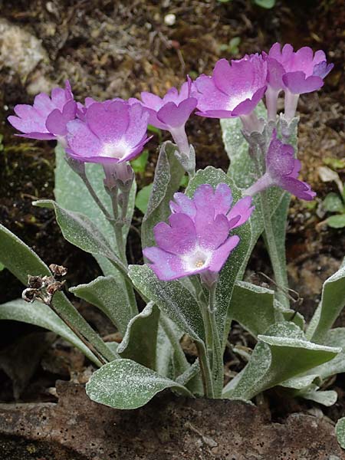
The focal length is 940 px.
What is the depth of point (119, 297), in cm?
22.1
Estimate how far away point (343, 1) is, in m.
0.31
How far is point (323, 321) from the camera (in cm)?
22.9
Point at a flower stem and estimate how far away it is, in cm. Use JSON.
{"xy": [274, 250], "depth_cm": 23.1}
